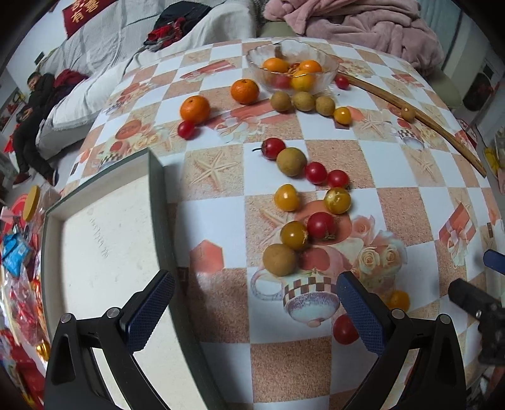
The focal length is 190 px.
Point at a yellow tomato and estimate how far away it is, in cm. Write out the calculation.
Location: (286, 200)
Endpoints: (280, 186), (292, 211)
Apparent span = sqrt((292 - 280)**2 + (211 - 186)**2) = 28 px
Actual span ~ 2.2 cm
Distance = focal length * actual span / apparent span = 190 * 2.2 / 28 = 14.9 cm
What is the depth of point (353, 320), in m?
0.079
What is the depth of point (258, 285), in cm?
14.6
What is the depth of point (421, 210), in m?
0.153
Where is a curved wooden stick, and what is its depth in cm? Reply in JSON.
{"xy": [391, 98], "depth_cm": 20.8}
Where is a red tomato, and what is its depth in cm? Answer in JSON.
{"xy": [344, 330], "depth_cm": 11.4}
